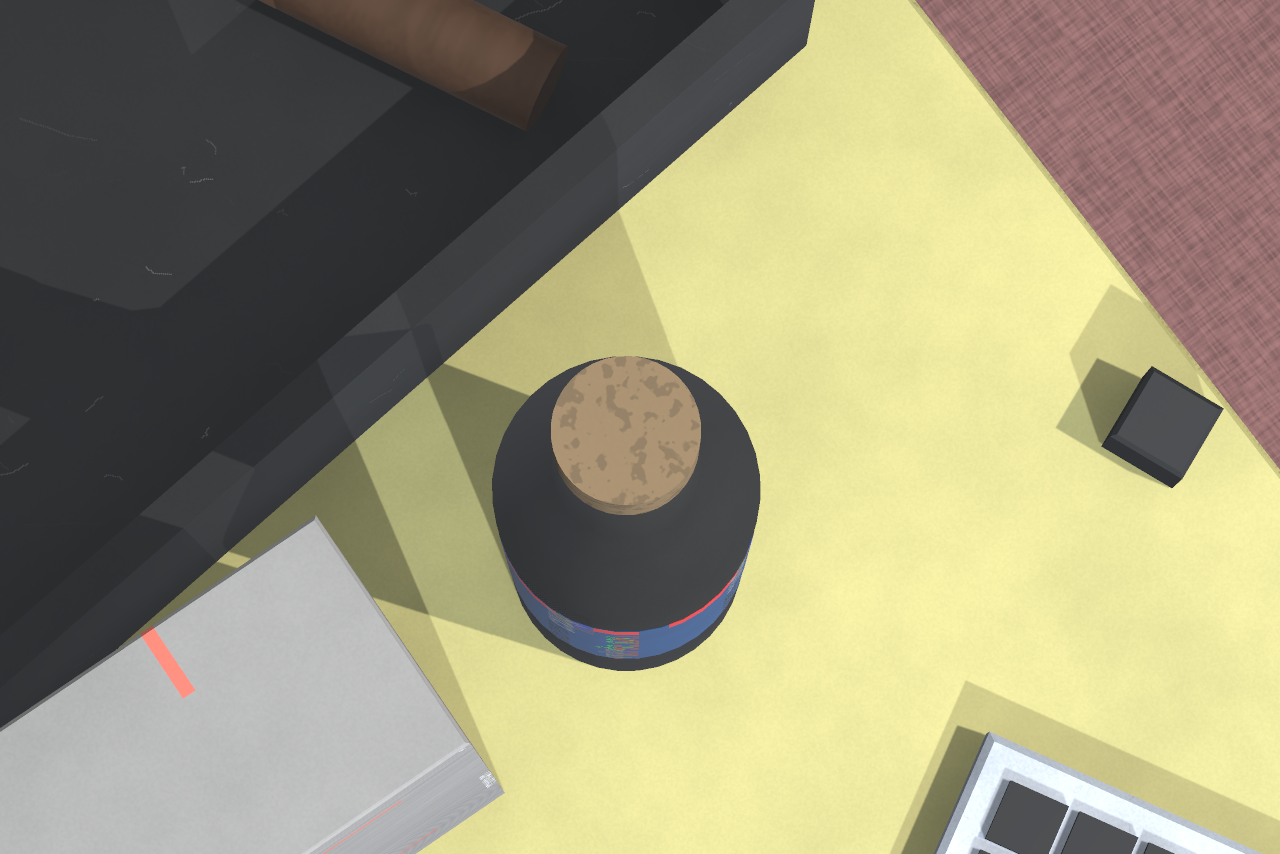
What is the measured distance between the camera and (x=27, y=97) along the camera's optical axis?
1005mm

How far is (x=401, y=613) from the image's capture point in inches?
38.93

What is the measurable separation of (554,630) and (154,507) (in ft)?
0.332

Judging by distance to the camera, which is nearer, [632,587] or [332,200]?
[632,587]

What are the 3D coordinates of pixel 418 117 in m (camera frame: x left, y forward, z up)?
(0.058, 1.004, 0.081)

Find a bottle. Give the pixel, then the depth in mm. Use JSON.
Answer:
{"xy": [626, 510], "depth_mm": 769}

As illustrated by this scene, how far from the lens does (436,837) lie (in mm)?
972

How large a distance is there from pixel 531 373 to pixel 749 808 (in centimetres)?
12.6

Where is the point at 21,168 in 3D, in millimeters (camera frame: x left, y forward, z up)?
(162, 1002, 68)

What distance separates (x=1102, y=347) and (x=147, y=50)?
0.262m

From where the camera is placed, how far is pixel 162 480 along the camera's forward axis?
99.1 cm

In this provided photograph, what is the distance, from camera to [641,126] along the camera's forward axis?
3.053ft

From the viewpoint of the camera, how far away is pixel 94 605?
2.998ft

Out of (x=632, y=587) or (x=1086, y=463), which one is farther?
(x=1086, y=463)

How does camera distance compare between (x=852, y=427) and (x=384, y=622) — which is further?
(x=852, y=427)

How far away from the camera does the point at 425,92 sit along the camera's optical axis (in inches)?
39.57

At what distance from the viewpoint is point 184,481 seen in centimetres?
91.8

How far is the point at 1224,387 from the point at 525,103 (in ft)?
3.260
